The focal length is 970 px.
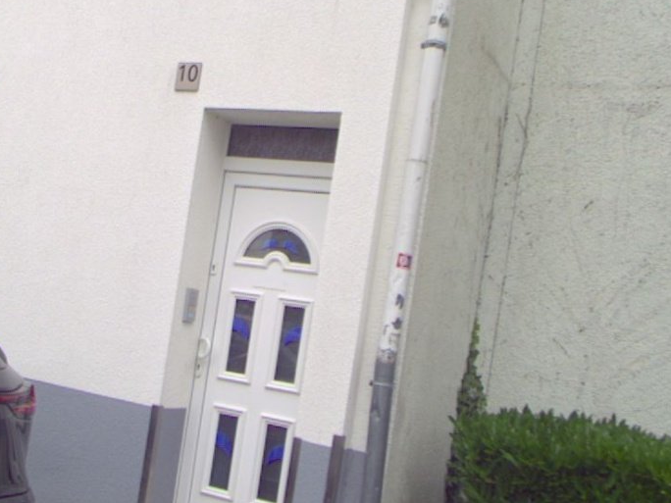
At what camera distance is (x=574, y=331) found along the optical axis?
5.90 metres

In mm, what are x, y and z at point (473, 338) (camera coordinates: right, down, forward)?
(813, 508, 5975)

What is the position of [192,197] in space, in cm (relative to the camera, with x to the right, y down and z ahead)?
(-81, -29, 542)

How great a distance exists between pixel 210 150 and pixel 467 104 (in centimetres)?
143

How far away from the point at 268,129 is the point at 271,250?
663 mm

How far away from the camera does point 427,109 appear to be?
495 centimetres

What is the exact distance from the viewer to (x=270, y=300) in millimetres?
5513

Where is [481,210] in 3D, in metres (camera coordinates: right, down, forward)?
(0.83, -0.23, 5.83)

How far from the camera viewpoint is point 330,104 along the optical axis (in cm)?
514

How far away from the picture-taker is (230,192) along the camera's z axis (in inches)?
225

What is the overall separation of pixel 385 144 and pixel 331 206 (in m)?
0.59

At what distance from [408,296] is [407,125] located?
88cm

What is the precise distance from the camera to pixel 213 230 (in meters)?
5.65

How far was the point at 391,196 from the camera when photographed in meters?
5.08

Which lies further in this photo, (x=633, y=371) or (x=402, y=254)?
(x=633, y=371)

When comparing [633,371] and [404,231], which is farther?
[633,371]

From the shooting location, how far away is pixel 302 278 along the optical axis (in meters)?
5.44

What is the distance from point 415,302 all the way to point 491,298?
1273 millimetres

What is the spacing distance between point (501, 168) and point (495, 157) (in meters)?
0.15

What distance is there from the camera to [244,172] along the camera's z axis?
5658 millimetres
